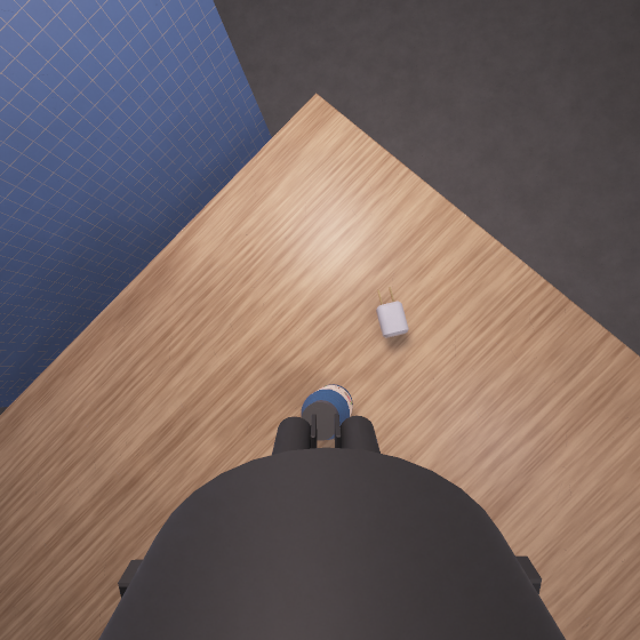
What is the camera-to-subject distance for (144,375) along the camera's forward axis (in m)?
0.402

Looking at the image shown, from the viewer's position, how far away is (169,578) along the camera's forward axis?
0.042 metres

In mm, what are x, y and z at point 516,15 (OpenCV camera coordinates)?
(691, -1074, 1154)

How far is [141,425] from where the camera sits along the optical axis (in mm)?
394

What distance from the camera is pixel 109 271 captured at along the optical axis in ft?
2.235

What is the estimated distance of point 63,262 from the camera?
1.931 feet

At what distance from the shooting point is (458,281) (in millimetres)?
362

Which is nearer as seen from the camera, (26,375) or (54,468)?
(54,468)

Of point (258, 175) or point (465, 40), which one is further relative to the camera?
point (465, 40)

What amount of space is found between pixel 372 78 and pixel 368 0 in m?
0.329

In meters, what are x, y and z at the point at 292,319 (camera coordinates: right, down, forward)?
(-0.033, -0.001, 0.384)

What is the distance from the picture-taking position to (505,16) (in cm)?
115.9

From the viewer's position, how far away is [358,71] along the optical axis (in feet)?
3.988

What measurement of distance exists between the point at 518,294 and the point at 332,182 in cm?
24.7

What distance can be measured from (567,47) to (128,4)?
4.596ft

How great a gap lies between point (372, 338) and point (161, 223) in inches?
21.87

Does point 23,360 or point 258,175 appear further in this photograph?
point 23,360
